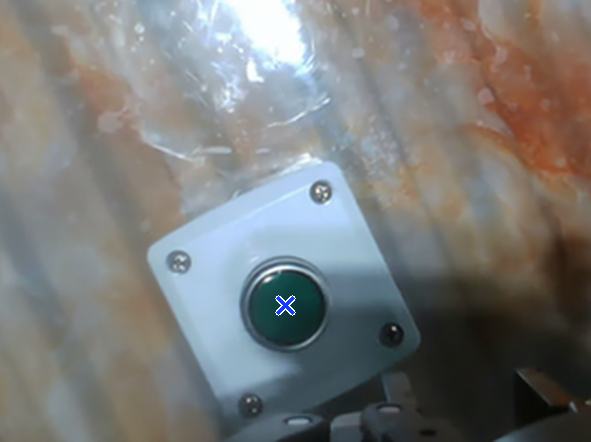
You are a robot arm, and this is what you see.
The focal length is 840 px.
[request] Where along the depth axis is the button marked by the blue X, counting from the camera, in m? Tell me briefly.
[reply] I'd say 0.265 meters.
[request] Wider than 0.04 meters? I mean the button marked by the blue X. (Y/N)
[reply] N
